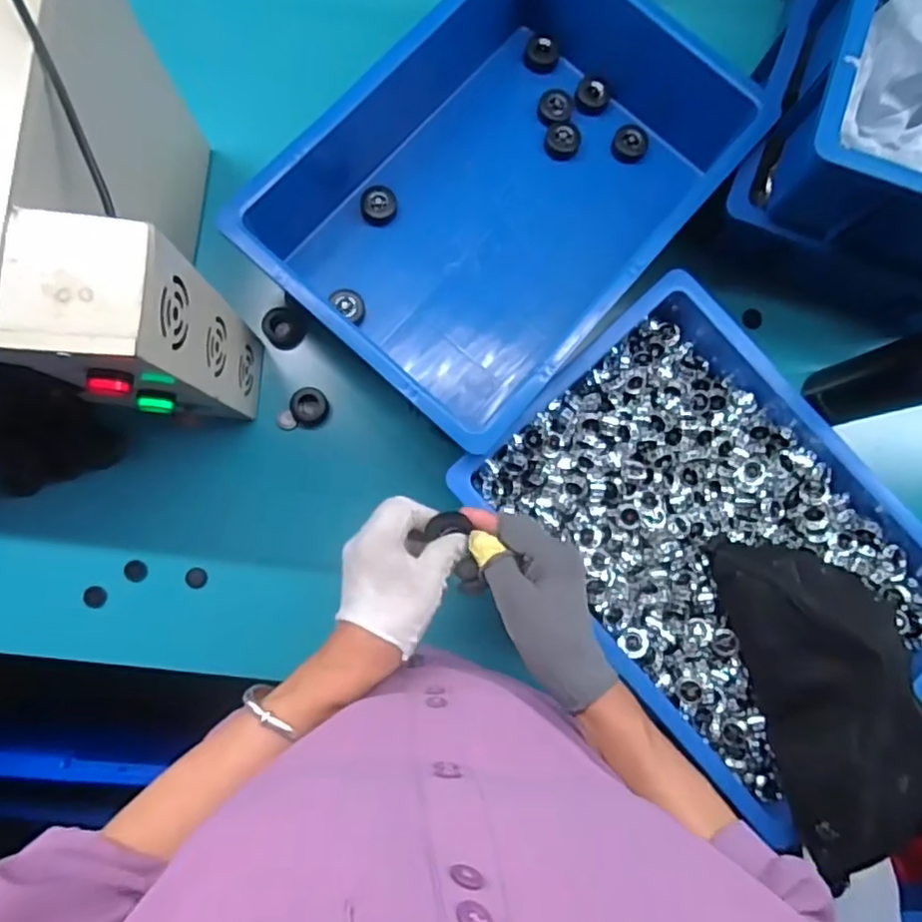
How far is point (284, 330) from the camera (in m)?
0.645
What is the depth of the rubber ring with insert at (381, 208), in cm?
65.6
